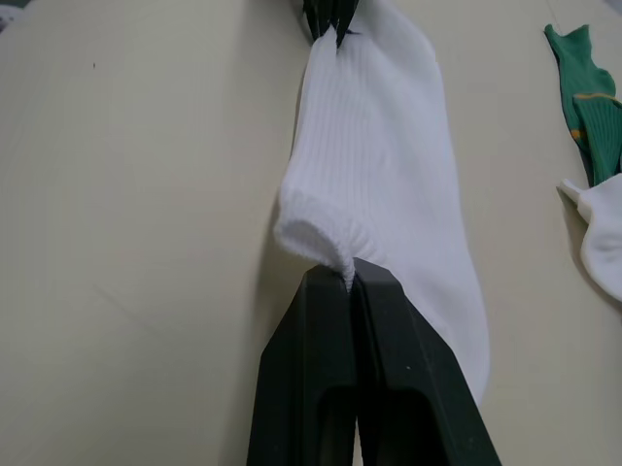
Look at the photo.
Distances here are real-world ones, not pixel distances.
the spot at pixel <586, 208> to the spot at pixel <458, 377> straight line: 235 mm.
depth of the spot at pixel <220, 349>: 106 mm.
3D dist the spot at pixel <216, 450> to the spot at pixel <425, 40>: 224 mm.
